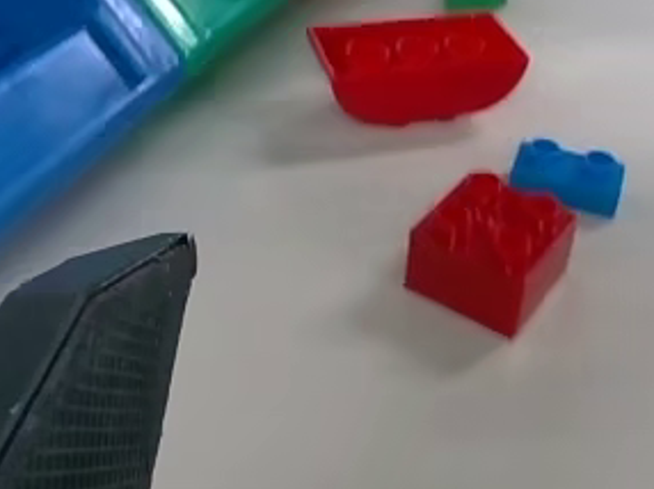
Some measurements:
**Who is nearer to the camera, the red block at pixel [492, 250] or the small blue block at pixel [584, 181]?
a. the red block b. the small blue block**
a

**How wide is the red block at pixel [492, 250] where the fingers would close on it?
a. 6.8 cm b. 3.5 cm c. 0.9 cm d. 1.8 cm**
b

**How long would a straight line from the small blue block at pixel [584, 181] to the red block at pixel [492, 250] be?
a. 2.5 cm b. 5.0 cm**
b

